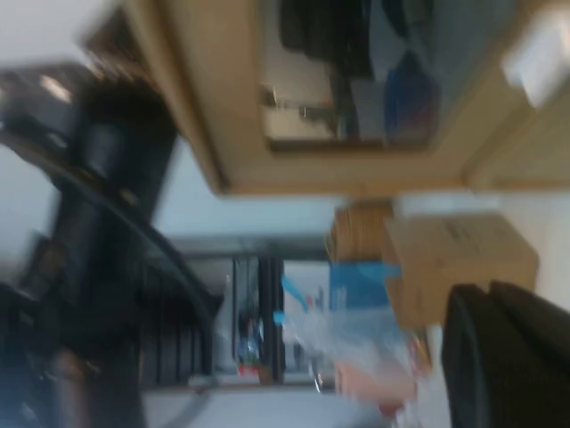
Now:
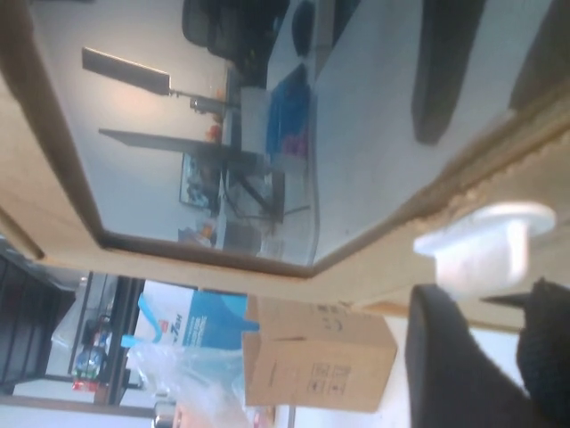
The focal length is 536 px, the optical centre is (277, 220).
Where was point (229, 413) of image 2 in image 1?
[386, 367]
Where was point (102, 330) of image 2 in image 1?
[253, 320]
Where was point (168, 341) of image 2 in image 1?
[316, 310]
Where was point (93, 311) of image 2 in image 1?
[242, 303]
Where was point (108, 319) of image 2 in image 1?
[256, 309]
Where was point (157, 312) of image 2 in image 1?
[300, 290]
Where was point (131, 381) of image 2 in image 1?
[287, 361]
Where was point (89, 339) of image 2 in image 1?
[244, 329]
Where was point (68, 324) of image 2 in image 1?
[223, 317]
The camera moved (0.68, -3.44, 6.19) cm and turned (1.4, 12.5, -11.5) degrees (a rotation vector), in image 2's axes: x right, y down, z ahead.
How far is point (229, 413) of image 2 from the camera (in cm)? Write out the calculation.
Same point in image 1: (386, 367)
Lens distortion: small
With the camera's turn undone = (386, 367) rotated by (-1.4, -12.5, 11.5) degrees = (236, 386)
Disparity in y = 386 - 413 = -27 px
Pixels from centre = 386 - 220 = 166 px
Depth = (focal length · move down - pixels from centre · move ahead) / disparity = (536 · (-3.44) - 166 · 6.19) / (-27) = (-1843.84 - 1027.54) / (-27) = -2871.38 / (-27) = 106.3 cm
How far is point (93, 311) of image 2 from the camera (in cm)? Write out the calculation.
Same point in image 1: (242, 303)
Lens distortion: small
With the camera's turn undone = (242, 303) rotated by (-1.4, -12.5, 11.5) degrees = (103, 299)
Disparity in y = 299 - 311 = -12 px
Pixels from centre = 299 - 220 = 79 px
Depth = (focal length · move down - pixels from centre · move ahead) / disparity = (536 · (-3.44) - 79 · 6.19) / (-12) = (-1843.84 - 489.01) / (-12) = -2332.85 / (-12) = 194.4 cm
